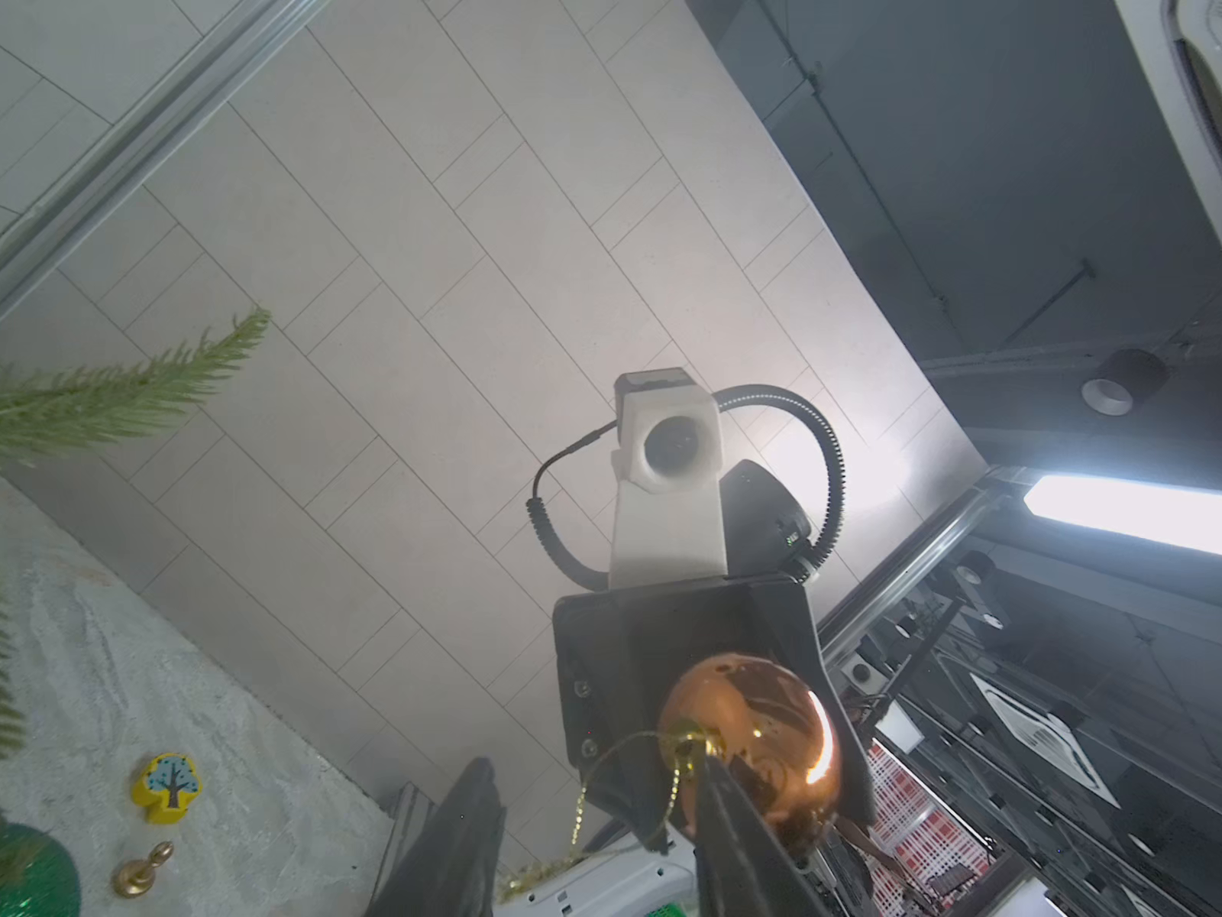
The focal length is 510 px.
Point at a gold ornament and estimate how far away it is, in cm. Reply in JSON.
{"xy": [738, 701], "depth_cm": 12.8}
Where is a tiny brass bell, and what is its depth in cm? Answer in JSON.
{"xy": [137, 873], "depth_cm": 38.5}
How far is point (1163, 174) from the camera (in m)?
1.626
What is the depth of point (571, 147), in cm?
63.5
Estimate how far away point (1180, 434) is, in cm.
188.3
